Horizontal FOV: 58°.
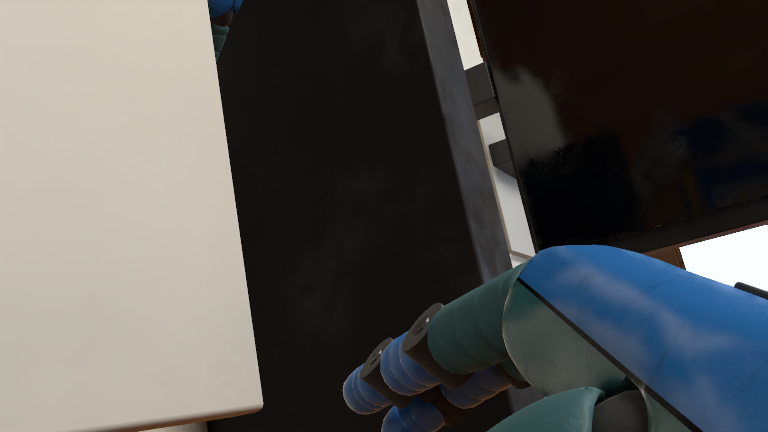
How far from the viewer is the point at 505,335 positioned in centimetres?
12.2

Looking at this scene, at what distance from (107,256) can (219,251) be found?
3.8cm

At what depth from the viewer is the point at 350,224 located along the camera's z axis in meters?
0.42

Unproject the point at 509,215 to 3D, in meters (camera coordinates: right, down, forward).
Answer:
(0.212, -0.001, 1.169)

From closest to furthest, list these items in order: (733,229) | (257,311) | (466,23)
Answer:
1. (257,311)
2. (733,229)
3. (466,23)

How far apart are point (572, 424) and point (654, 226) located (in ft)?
2.27

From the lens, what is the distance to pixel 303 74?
460mm

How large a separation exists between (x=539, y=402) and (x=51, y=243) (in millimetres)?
109

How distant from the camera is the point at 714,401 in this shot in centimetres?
6.9

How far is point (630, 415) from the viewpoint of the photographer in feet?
0.27

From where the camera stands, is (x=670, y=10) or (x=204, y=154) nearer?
(x=204, y=154)

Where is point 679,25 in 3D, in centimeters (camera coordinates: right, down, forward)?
(31.6, -20.4, 74.0)

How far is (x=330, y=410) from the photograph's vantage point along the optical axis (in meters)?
0.41

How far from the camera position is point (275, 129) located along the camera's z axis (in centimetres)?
46.5

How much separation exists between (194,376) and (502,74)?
2.359ft

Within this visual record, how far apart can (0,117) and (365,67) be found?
0.31 meters

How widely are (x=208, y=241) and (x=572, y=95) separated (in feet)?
2.19

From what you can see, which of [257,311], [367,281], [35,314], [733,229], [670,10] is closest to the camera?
[35,314]

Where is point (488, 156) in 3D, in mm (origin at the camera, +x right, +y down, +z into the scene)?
(176, -100, 1168)

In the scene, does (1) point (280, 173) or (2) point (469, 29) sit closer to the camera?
(1) point (280, 173)

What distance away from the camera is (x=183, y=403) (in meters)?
0.17

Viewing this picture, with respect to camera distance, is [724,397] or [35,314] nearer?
[724,397]

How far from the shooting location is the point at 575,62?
2.591ft
